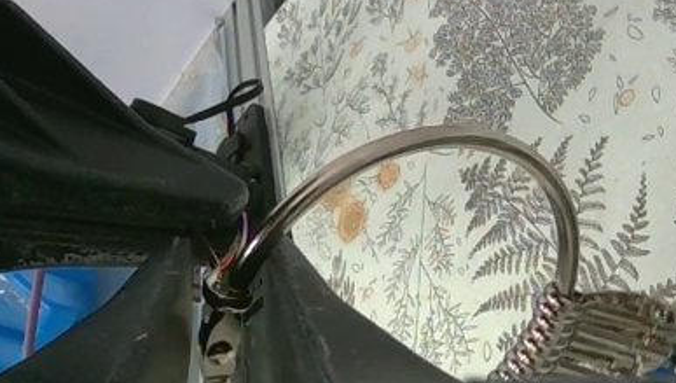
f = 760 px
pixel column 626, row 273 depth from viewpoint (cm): 32
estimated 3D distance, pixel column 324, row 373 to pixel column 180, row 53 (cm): 83
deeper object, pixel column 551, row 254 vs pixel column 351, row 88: pixel column 351, row 88
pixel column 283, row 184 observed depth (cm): 59
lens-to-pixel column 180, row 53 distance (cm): 87
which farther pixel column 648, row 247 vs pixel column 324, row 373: pixel column 648, row 247
